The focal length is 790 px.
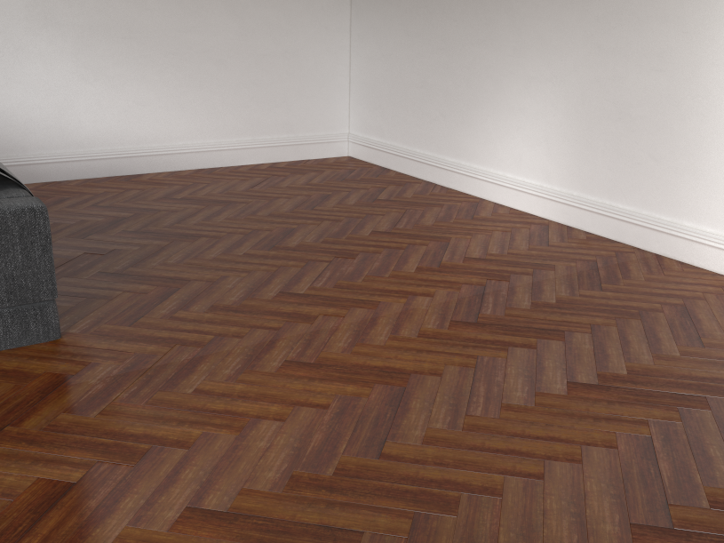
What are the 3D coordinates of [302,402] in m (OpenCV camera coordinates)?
(-0.24, 0.52, 3.18)

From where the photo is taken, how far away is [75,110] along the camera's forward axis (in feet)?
22.5

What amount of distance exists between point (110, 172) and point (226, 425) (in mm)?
4743

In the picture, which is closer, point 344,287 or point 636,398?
point 636,398

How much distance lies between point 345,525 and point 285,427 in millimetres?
642

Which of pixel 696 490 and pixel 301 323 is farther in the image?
pixel 301 323

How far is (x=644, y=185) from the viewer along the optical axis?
5.26m

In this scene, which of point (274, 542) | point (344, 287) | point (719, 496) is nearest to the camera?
point (274, 542)

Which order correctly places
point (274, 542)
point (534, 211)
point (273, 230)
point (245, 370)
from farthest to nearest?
point (534, 211) → point (273, 230) → point (245, 370) → point (274, 542)

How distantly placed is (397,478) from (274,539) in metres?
0.50

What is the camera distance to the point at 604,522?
245 cm

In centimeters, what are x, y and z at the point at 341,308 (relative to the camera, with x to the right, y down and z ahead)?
(-11, 20, 416)

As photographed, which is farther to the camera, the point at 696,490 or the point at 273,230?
the point at 273,230

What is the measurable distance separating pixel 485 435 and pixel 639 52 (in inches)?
130

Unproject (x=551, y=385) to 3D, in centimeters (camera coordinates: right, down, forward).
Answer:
(81, 49, 335)

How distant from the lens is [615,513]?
8.18ft

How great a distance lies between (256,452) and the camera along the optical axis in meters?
2.82

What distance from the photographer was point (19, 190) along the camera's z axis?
374 cm

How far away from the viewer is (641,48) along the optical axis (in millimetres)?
5111

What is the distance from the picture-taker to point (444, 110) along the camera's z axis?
6.96 meters

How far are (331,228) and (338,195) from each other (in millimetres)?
1069

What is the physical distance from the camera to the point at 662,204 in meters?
5.16

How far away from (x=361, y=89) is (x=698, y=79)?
3.94m
